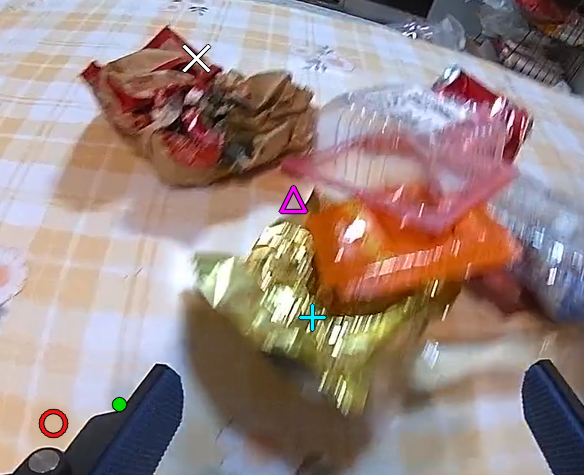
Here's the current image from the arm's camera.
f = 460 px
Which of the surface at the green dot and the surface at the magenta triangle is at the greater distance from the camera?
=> The surface at the magenta triangle
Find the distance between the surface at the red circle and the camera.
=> 18.0 centimetres
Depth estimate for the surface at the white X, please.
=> 31.2 centimetres
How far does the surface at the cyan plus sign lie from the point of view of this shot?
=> 21.5 centimetres
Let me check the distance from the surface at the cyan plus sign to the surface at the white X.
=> 21.0 centimetres
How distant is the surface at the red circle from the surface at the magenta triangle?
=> 20.3 centimetres
